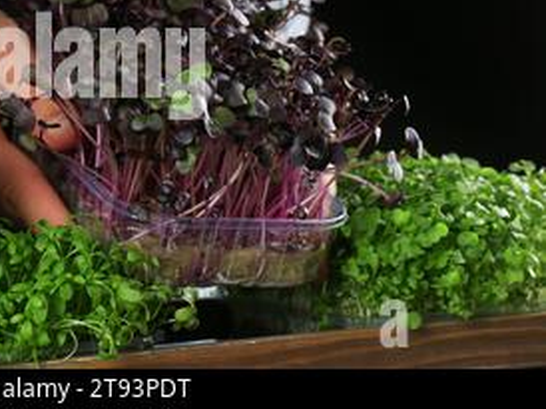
Measure how far the point at column 176, row 136 and the plastic container at pixel column 210, row 240 are from each other. In m, please. -> Around 0.06 metres.
How far back from the lens is the plastic container at pixel column 210, row 240 in m? -> Around 1.30 metres.
camera to the point at column 204, row 108 distance pls
In m, please. -> Around 1.28 metres.
Checking: how far is the point at column 176, row 136 from my camera right now in m? -> Around 1.30 metres.
Guess how far the point at column 202, row 248 is from the lens. In m, please. -> Around 1.31 metres.
Has the point at column 114, row 4 got more than 3 metres of space between it and the camera? -> No.
